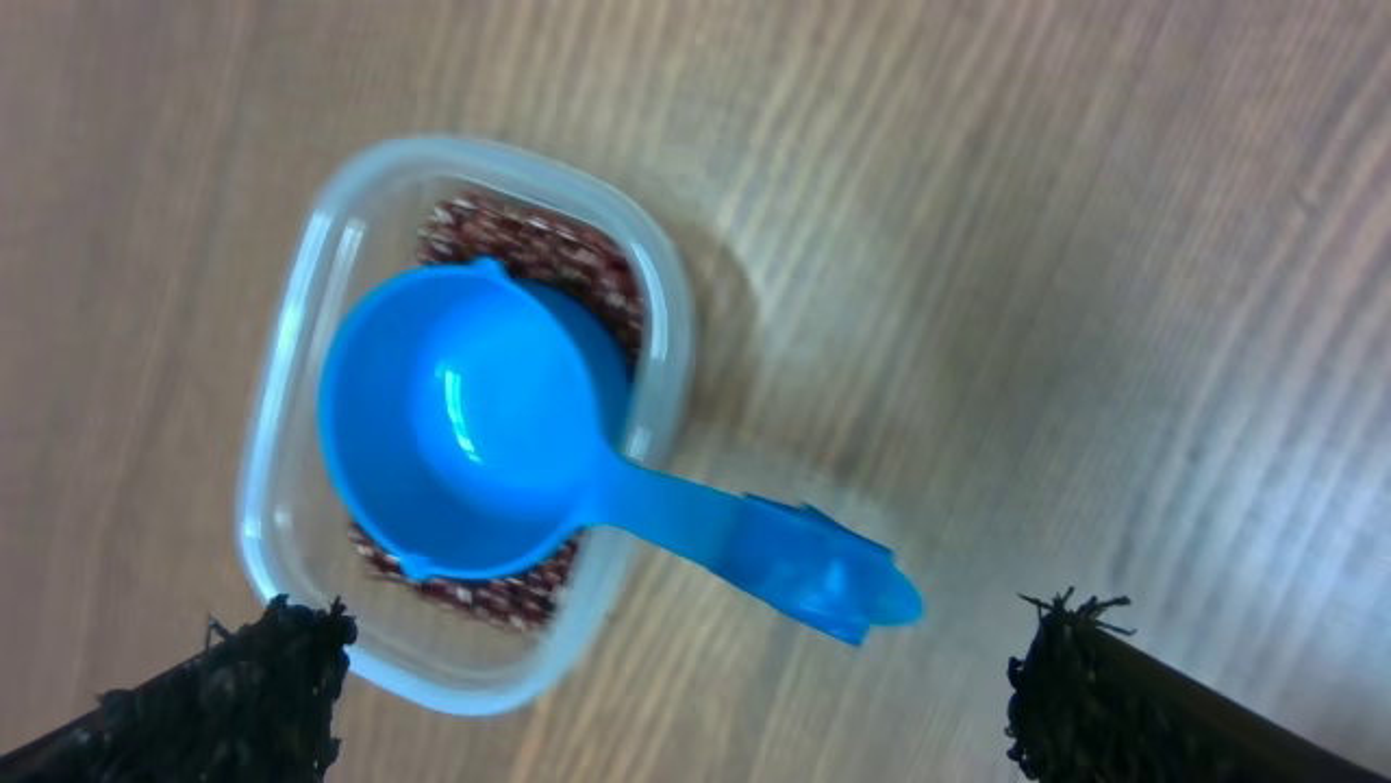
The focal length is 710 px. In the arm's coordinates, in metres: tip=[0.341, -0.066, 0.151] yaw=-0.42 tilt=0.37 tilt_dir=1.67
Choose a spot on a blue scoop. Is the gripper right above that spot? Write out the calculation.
Blue scoop: pixel (474, 377)
Going straight down, the gripper lands at: (750, 501)
Gap right in the image ≈ -0.097 m
Gap up in the image ≈ 0.023 m
Image right, in the arm's axes = (cos(yaw), sin(yaw)) = (cos(-0.42), sin(-0.42)) = (0.913, -0.408)
Image up, in the arm's axes = (-sin(yaw), cos(yaw)) = (0.408, 0.913)
Move = gap right × image right + gap up × image up = -0.097 × (0.913, -0.408) + 0.023 × (0.408, 0.913) = (-0.079, 0.061) m
New position = tip + move = (0.341, -0.066) + (-0.079, 0.061) = (0.262, -0.005) m
Distance to move = √((-0.079)² + 0.061²) = 0.100 m
Lined up (within 0.02 m)? 0.100 ≥ 0.02, so no
